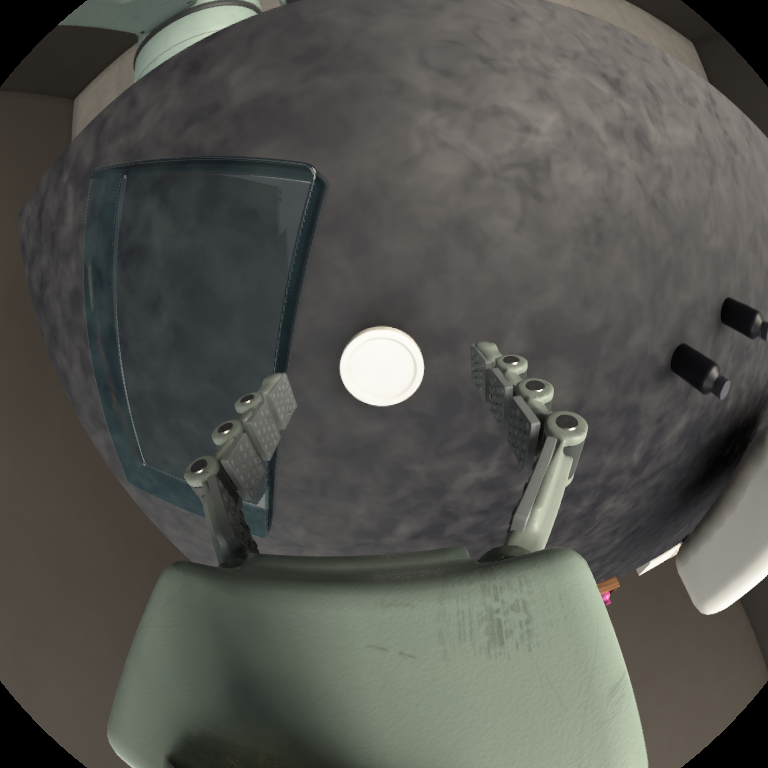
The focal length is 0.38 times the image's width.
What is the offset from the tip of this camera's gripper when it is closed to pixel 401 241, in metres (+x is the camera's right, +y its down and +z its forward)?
(0.016, -0.103, 0.046)

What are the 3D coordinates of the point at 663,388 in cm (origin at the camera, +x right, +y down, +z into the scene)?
(35.6, 0.6, 25.2)

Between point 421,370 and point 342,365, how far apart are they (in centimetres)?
5.6

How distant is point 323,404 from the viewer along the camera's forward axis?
0.862ft

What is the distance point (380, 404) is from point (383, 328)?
0.192 feet

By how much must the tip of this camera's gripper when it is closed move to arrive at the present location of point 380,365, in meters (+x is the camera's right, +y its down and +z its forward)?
(0.000, -0.013, 0.058)

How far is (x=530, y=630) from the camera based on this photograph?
0.025 meters

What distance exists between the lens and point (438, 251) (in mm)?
199

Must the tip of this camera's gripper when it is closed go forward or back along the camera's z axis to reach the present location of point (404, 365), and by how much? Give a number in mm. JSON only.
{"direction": "forward", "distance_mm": 58}

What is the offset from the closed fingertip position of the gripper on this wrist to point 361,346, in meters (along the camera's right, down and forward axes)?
(-0.013, -0.025, 0.051)

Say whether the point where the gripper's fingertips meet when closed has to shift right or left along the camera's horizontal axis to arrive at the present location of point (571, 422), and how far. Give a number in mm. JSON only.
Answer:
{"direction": "right", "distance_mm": 61}

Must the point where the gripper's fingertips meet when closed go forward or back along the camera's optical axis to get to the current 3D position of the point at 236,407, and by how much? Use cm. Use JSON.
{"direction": "back", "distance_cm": 2.2}

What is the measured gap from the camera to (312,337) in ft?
0.762

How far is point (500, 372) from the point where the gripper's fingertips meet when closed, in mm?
62

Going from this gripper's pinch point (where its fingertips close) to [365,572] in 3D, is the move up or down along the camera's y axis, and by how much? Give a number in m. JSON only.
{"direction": "down", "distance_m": 0.033}

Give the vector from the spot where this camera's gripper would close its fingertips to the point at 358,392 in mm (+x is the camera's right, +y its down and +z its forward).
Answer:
(-16, 7, 67)

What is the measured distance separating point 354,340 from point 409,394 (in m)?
0.057

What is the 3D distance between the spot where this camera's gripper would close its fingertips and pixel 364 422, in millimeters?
128

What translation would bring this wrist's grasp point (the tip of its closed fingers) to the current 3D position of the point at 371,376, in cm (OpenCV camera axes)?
(-0.6, -0.5, 6.2)

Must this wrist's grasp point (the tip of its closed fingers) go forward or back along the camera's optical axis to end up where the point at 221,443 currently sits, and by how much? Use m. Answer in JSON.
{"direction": "back", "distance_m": 0.045}
